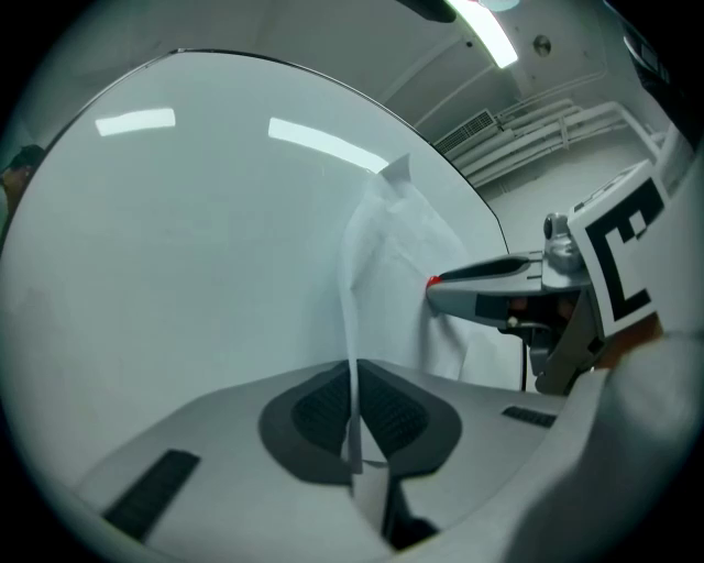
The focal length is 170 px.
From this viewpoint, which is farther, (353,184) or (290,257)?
(353,184)

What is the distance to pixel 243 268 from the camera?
85 millimetres

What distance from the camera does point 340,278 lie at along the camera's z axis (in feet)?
0.413

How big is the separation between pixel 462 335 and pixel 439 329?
4.8 centimetres

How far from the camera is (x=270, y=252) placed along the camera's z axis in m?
0.095

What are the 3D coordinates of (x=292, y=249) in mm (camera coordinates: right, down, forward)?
(-39, -20, 103)

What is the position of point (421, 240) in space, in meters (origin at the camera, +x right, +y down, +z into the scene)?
(0.075, -0.043, 0.169)

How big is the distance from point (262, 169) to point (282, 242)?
6.4 cm

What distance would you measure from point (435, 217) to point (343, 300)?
0.169 meters

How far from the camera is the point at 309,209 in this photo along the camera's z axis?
11.6cm

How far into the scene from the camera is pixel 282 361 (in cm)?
8.5

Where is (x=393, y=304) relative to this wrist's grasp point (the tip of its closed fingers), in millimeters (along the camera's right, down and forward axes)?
(27, -33, 28)

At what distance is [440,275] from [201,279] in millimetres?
199

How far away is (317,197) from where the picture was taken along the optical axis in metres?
0.122

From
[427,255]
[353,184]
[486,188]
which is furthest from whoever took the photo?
[486,188]

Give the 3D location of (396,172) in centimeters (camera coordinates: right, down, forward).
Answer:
(5.2, -12.8, 17.2)

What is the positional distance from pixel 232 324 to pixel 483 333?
1.003 ft

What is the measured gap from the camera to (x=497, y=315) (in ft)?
0.318

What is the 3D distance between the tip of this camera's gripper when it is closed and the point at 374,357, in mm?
17

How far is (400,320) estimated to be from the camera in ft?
0.453

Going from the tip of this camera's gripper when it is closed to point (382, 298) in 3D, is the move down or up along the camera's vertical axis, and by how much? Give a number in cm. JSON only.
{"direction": "up", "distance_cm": 3.8}

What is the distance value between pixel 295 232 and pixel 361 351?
99 mm

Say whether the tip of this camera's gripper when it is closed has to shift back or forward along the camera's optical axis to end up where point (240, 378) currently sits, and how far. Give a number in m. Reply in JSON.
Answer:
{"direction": "back", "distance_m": 0.039}

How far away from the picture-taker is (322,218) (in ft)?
0.394

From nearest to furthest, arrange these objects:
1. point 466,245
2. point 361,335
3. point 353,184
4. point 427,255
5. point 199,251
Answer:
point 199,251
point 361,335
point 353,184
point 427,255
point 466,245

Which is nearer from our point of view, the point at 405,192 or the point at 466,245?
the point at 405,192
